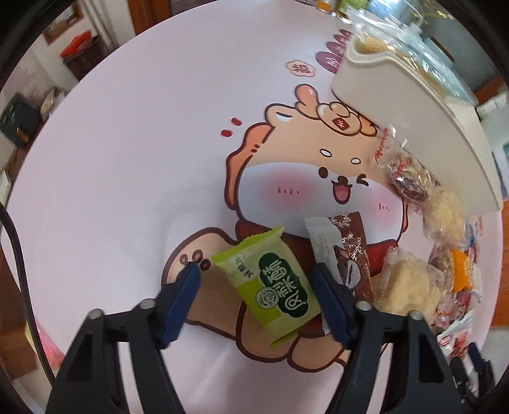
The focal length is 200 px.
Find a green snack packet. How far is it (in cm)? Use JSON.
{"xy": [262, 266], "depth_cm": 11.1}
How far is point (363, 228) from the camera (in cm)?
13.3
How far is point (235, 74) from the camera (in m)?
0.163
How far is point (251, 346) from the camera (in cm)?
11.5
